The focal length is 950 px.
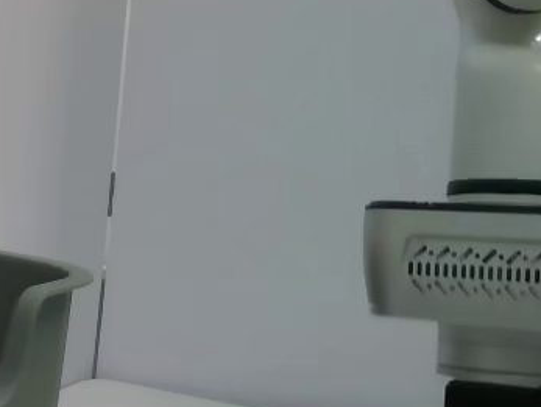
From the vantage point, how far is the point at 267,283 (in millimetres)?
920

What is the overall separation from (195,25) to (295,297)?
0.911 feet

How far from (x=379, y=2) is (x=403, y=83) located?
77mm

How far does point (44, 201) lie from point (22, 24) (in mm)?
153

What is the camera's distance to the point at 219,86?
3.035 ft

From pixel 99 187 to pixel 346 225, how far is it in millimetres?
244

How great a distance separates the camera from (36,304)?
1.139ft

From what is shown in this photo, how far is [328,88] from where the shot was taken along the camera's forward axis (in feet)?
2.96

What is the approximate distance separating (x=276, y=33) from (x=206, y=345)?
1.016ft

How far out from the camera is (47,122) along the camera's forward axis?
0.84m

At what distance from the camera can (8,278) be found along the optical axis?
16.80 inches

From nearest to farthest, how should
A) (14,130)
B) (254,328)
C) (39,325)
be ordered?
(39,325) < (14,130) < (254,328)

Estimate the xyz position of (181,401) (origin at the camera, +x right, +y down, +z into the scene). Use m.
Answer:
(-0.085, 0.189, 0.902)

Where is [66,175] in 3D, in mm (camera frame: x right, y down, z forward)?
(-185, -25, 875)

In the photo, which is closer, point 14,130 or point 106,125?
point 14,130

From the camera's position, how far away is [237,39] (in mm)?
920

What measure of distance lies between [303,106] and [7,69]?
27.4 centimetres

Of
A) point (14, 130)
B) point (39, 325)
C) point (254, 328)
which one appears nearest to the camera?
point (39, 325)

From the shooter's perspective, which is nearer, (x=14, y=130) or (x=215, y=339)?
(x=14, y=130)

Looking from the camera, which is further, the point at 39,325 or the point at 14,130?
the point at 14,130

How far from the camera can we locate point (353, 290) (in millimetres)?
902

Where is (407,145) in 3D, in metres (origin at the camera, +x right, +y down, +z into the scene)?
(0.128, -0.054, 0.888)

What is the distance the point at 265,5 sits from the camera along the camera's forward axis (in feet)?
3.00
